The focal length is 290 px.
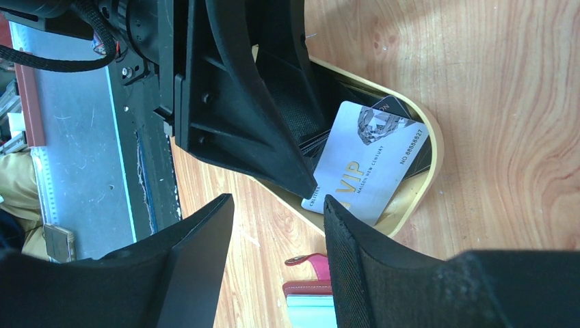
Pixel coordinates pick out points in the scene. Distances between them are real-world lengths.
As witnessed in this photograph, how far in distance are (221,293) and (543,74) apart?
34.2cm

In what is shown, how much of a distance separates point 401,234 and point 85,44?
55.1 cm

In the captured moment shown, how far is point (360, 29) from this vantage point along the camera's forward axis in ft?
0.701

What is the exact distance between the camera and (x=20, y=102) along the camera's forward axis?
0.652 metres

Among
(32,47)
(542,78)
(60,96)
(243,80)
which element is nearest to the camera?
(243,80)

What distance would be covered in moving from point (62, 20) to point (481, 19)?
0.265m

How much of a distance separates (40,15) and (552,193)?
29.1 cm

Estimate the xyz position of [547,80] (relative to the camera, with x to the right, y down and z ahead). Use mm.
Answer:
(140, -44, 157)

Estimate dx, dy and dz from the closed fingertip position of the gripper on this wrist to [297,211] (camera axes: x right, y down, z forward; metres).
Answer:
(0.013, 0.015, 0.060)

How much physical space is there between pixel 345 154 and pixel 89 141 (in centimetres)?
49.0

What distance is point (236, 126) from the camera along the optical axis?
6.38 inches

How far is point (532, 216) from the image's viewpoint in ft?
0.546

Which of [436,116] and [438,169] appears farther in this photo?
[436,116]

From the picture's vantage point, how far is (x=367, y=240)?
0.087m

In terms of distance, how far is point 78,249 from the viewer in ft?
1.906

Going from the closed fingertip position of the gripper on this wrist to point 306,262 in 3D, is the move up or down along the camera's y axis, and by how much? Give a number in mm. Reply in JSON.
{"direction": "down", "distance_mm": 69}

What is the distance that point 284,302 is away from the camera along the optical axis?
0.928 feet

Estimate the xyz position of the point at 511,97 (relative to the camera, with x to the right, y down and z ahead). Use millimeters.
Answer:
(128, -37, 167)

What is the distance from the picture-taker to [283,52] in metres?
0.174

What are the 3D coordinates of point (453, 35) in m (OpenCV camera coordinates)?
(0.103, -0.078, 0.180)

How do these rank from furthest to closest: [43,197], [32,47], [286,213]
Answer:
[43,197], [32,47], [286,213]

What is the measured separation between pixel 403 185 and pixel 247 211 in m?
0.162

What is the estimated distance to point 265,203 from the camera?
28.4 cm

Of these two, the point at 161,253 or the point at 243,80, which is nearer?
the point at 161,253

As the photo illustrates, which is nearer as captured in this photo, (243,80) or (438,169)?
(243,80)

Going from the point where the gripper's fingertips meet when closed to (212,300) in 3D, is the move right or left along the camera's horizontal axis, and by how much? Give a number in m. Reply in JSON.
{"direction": "left", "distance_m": 0.022}

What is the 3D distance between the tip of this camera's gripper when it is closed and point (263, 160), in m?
0.031
